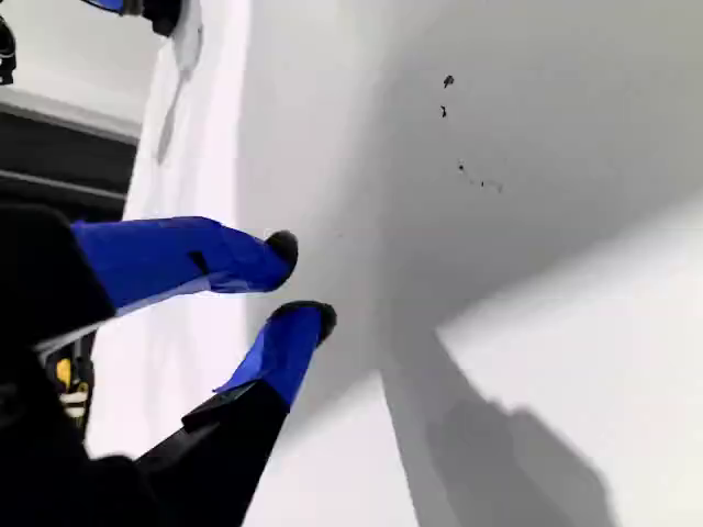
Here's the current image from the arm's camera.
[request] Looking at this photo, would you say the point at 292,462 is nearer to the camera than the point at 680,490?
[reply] no
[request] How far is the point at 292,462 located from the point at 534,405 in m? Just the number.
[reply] 0.112
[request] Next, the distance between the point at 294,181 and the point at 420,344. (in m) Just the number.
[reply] 0.115
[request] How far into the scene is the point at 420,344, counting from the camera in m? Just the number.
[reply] 0.143
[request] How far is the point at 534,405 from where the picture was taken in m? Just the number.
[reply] 0.110
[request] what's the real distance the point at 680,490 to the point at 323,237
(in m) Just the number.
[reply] 0.140
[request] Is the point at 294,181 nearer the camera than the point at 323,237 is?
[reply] no
